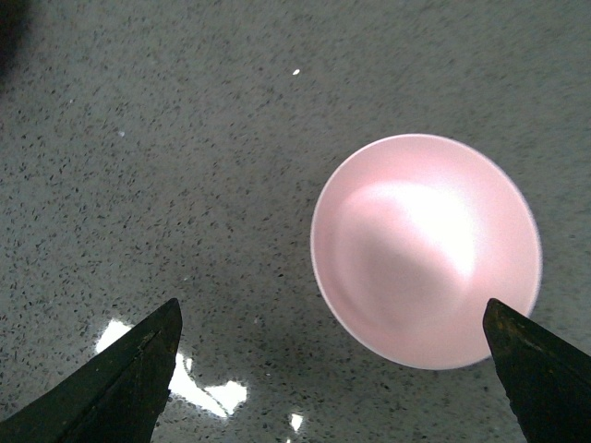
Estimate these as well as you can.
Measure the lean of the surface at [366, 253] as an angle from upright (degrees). 89
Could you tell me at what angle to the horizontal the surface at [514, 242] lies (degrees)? 66
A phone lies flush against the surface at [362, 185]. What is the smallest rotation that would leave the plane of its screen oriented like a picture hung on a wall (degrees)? 21
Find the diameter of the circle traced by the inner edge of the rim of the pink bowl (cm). 10.7
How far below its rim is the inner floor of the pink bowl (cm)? 4.5
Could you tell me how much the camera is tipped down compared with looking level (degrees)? 75
